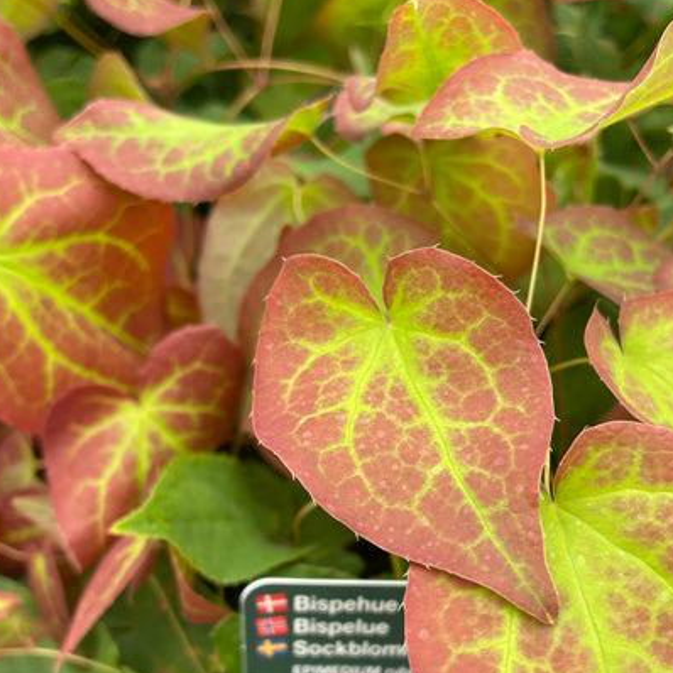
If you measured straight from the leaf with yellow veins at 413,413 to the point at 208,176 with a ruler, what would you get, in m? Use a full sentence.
The straight-line distance between the leaf with yellow veins at 413,413 and the point at 208,176 is 0.079m.
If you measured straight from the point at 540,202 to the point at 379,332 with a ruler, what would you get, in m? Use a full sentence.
The straight-line distance between the point at 540,202 and the point at 379,332 is 0.067m.
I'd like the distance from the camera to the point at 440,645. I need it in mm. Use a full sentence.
Along the camera's viewing axis, the point at 440,645 is 326mm out.
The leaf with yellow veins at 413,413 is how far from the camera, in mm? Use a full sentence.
Seen from the camera, the leaf with yellow veins at 413,413 lies at a depth of 339mm.
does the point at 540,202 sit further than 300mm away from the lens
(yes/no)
Yes.
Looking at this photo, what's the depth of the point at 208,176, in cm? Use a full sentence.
Along the camera's viewing axis, the point at 208,176 is 37.7cm out.
